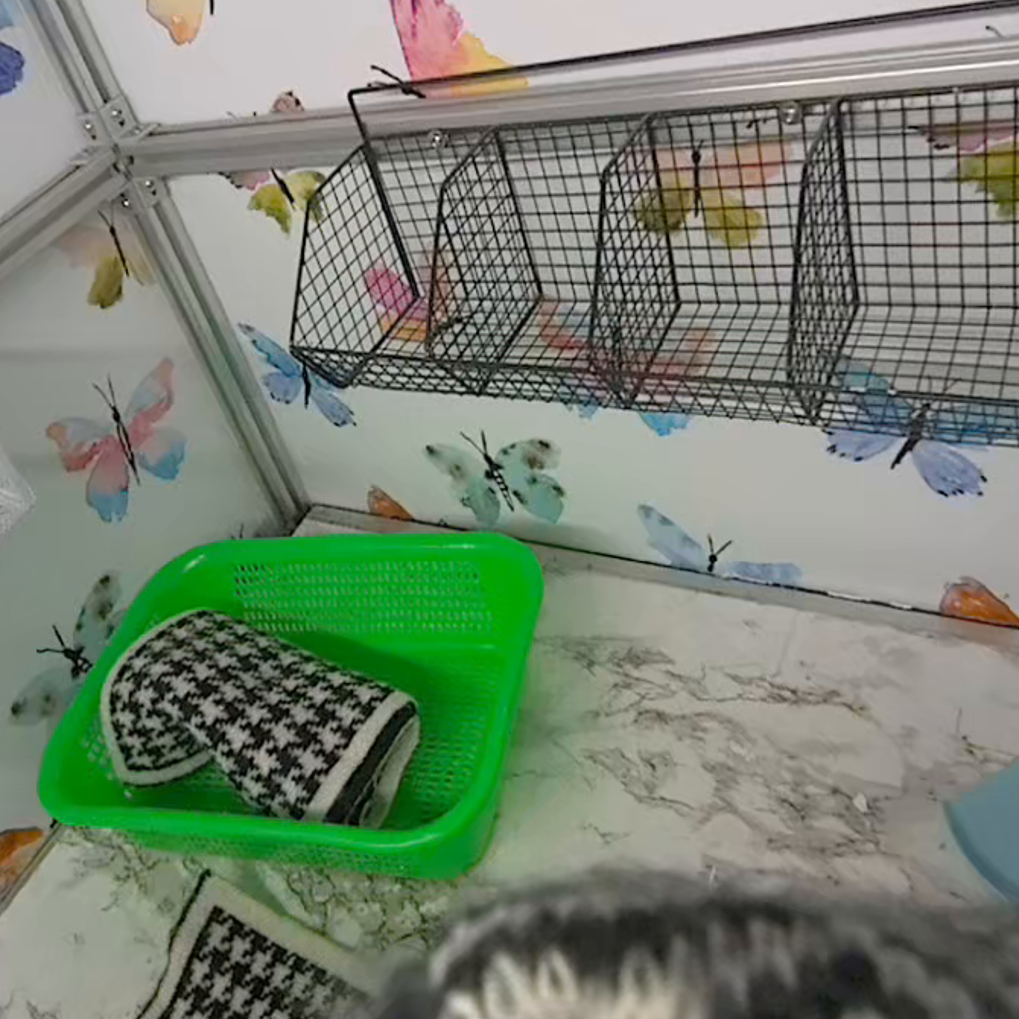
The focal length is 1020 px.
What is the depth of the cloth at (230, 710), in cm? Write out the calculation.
True size: about 24.8 cm
Edge pixels: (105, 682), (412, 751)
Apparent size = sqrt((412 - 105)^2 + (751 - 682)^2) = 315 px
Distance = focal length * true size / apparent size = 1020 * 24.8 / 315 = 80.3 cm
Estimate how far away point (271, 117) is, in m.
0.810
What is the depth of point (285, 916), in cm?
73.1
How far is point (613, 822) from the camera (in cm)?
71.3
